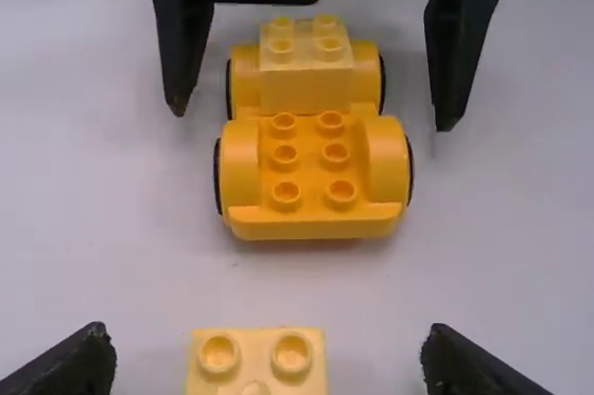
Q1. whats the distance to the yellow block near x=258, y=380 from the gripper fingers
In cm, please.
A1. 0.7 cm.

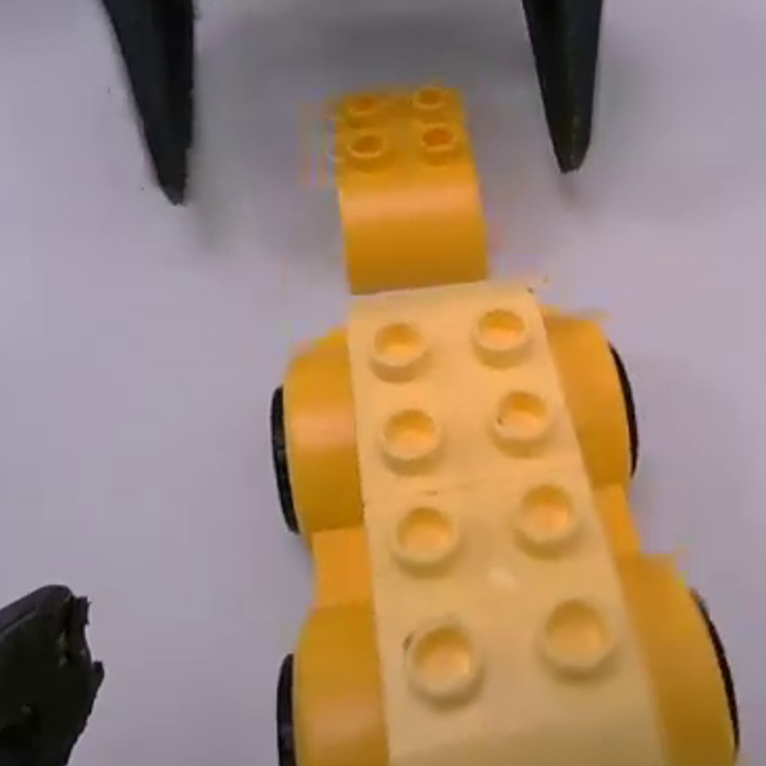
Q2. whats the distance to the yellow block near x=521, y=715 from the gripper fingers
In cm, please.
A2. 1.1 cm.

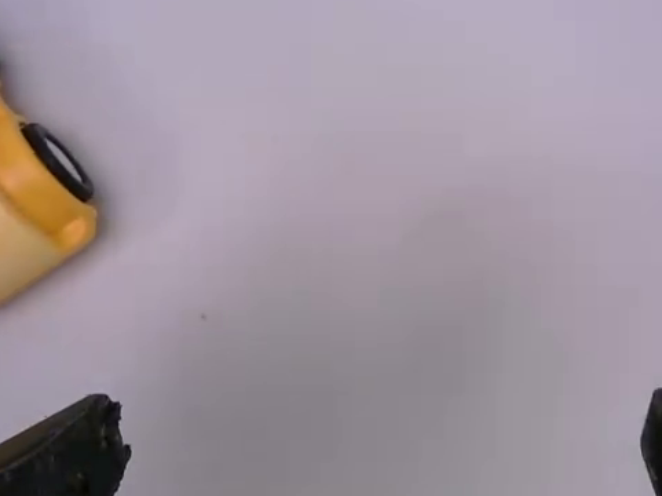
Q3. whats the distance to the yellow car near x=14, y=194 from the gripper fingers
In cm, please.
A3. 11.1 cm.

